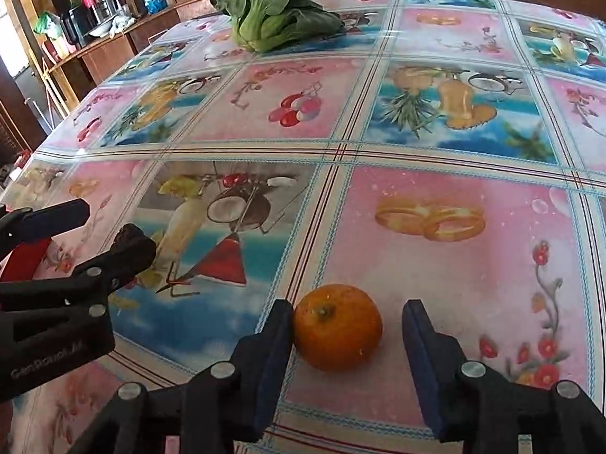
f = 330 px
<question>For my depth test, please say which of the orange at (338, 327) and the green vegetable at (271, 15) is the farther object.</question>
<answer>the green vegetable</answer>
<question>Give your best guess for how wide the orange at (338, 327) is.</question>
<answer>30 mm</answer>
